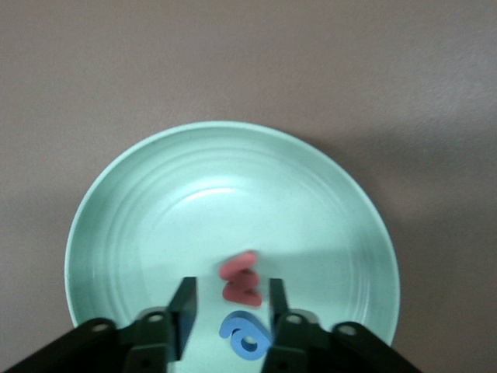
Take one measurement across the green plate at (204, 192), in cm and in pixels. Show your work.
Real span ≈ 18.9 cm
Opposite edges: (67, 247), (391, 247)
Span in pixels = 391 − 67 = 324 px
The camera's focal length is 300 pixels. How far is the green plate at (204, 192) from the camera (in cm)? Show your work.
Distance = focal length × real span ÷ span in pixels = 300 × 18.9 ÷ 324 = 17.5 cm
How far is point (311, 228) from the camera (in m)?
0.186
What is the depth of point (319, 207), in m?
0.181
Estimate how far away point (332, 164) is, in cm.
15.6
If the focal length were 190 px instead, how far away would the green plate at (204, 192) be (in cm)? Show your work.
Distance = focal length × real span ÷ span in pixels = 190 × 18.9 ÷ 324 = 11.1 cm
